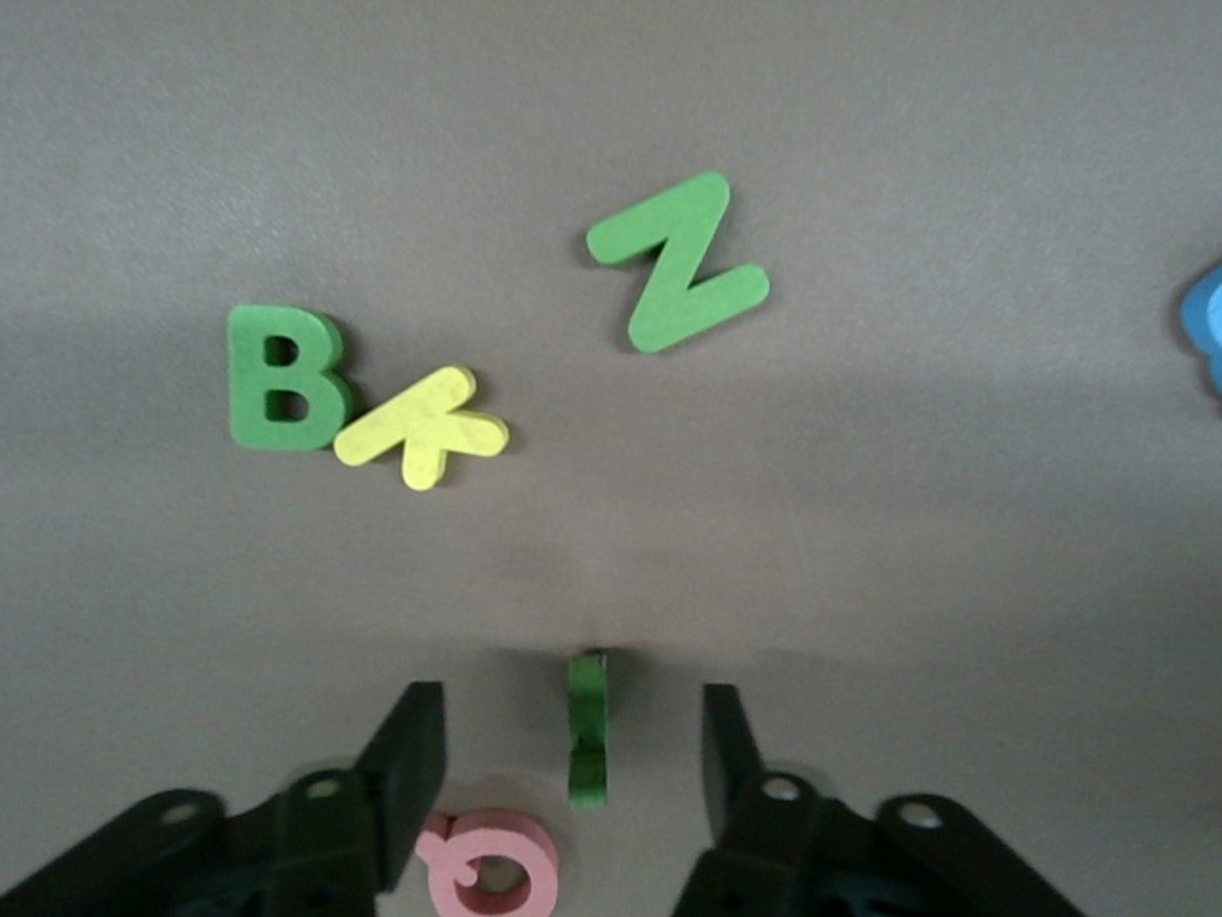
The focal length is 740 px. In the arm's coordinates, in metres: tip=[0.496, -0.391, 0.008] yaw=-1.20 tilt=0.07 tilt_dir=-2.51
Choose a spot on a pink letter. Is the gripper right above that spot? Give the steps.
Pink letter: at (493, 866)
Going straight down, the gripper lands at: (570, 746)
Gap right in the image ≈ -0.021 m
Gap up in the image ≈ -0.041 m
Image right, in the arm's axes = (cos(yaw), sin(yaw)) = (cos(-1.20), sin(-1.20)) = (0.362, -0.932)
Image up, in the arm's axes = (-sin(yaw), cos(yaw)) = (0.932, 0.362)
Move = gap right × image right + gap up × image up = -0.021 × (0.362, -0.932) + (-0.041) × (0.932, 0.362) = (-0.046, 0.005) m
Goal = tip + move = (0.496, -0.391) + (-0.046, 0.005) = (0.450, -0.386) m
Distance to move = √((-0.046)² + 0.005²) = 0.046 m
Lined up (within 0.02 m)? 0.046 ≥ 0.02, so no
